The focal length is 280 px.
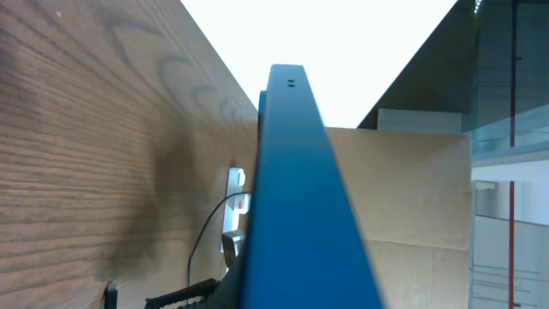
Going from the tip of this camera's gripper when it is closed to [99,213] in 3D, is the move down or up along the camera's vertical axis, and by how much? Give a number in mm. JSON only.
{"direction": "down", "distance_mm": 23}

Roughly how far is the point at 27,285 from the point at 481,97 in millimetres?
3454

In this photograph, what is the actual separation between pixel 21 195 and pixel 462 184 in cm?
115.0

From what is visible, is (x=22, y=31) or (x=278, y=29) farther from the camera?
(x=278, y=29)

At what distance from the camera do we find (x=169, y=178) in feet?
1.31

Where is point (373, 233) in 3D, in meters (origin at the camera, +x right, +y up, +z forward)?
(0.353, -0.288, 1.011)

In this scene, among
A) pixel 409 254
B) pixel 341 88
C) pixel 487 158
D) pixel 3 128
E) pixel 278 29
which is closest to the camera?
pixel 3 128

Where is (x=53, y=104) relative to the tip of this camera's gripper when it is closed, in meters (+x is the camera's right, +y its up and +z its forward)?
(-0.169, 0.072, 0.114)

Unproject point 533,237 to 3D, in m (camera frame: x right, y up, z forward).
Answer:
(2.447, -0.788, 2.634)

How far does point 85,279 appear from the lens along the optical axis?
257mm

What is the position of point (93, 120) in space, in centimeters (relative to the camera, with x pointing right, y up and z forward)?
(-16.5, 3.1, 24.9)

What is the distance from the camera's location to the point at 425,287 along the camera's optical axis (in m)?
0.96

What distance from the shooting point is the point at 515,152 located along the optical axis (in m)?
2.13

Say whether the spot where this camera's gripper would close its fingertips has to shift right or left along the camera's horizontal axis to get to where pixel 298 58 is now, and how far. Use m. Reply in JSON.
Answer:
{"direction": "right", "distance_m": 0.042}

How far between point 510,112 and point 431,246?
2.55 meters

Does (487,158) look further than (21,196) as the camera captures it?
Yes

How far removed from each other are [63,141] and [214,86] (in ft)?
1.13

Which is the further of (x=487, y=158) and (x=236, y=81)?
(x=487, y=158)

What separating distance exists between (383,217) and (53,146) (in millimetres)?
1003

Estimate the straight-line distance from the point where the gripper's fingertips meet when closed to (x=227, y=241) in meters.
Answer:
0.24

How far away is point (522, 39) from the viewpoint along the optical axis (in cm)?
264.7

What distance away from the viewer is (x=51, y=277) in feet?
0.73

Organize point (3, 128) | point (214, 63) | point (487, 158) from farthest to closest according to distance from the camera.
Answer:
point (487, 158) → point (214, 63) → point (3, 128)

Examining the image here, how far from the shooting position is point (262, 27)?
0.43 m

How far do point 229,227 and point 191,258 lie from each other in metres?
0.17

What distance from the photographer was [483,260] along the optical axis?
8.955 feet

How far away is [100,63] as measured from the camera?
0.824 feet
